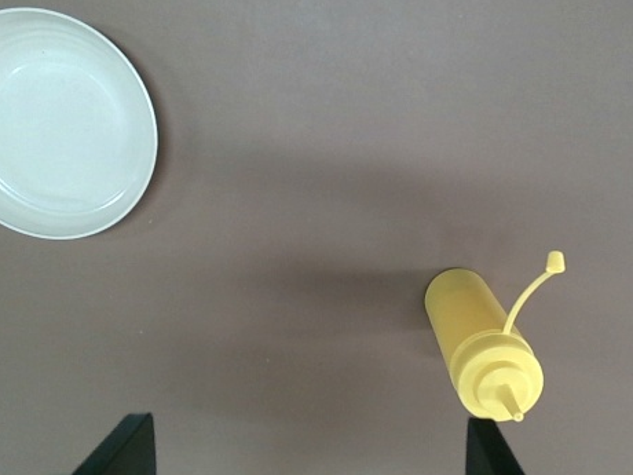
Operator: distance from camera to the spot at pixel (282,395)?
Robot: 56.7 cm
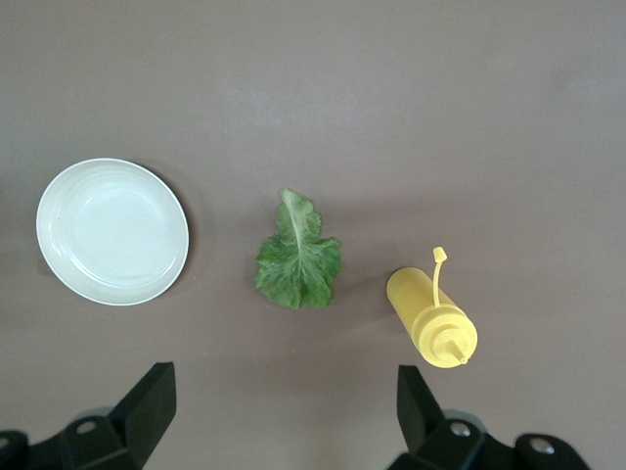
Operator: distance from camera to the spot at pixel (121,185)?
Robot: 50.1 cm
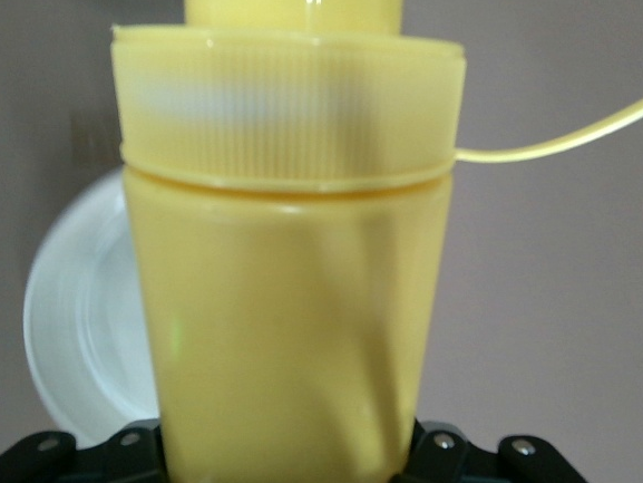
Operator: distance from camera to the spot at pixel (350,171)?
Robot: 7.4 cm
